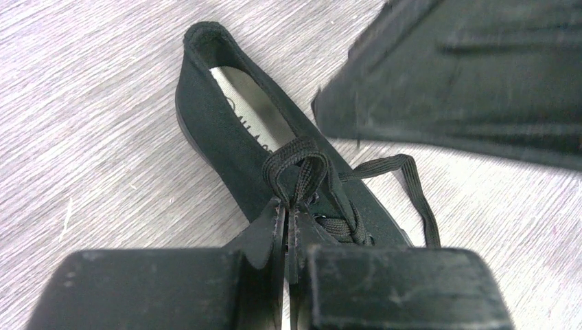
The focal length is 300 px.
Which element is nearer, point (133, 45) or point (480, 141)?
point (480, 141)

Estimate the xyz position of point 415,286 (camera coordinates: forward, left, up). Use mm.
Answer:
(31, -13, -13)

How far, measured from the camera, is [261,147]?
15.9 cm

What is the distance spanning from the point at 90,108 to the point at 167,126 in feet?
0.16

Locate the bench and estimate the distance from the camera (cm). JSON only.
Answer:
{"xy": [103, 103], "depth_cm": 19.4}

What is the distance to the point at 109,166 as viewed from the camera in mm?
190

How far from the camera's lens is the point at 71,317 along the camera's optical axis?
0.03m

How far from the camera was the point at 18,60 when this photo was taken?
7.33 inches

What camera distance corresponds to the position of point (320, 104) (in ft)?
0.27

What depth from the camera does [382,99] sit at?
0.07m

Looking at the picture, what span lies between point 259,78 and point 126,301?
5.72 inches

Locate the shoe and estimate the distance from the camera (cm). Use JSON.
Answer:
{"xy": [219, 130], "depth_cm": 15.7}

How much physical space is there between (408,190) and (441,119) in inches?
7.11

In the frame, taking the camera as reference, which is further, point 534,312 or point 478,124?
point 534,312

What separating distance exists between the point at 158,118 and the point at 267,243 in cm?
15.3

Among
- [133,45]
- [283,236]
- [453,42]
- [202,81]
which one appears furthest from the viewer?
[133,45]

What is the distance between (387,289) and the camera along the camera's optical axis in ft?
0.10

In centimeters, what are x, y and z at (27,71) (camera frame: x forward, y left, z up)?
(18.6, 16.7, 5.9)

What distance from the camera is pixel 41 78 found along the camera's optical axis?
18.8 cm
